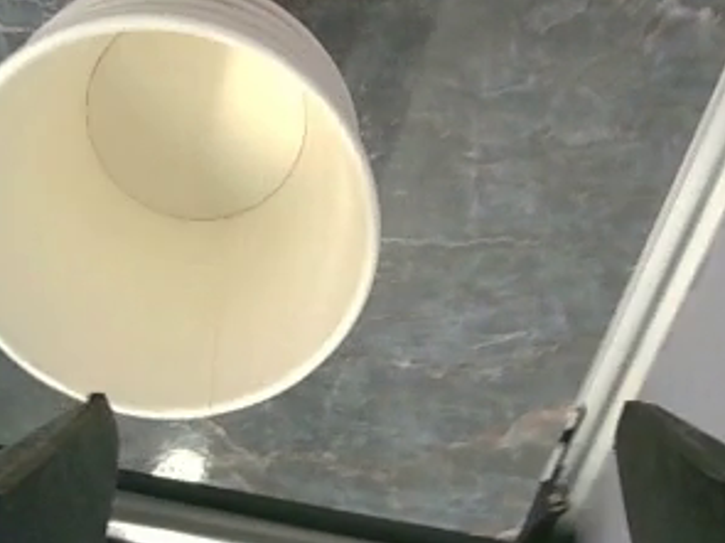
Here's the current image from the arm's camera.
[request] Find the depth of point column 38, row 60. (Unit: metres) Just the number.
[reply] 0.195
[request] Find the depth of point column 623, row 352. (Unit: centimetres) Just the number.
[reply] 38.6
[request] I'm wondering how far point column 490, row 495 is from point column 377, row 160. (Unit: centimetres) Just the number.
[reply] 16.0
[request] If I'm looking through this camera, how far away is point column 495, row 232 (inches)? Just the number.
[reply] 14.1
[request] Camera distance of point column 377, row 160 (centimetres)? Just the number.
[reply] 34.4
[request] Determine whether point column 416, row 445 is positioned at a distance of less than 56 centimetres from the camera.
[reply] Yep
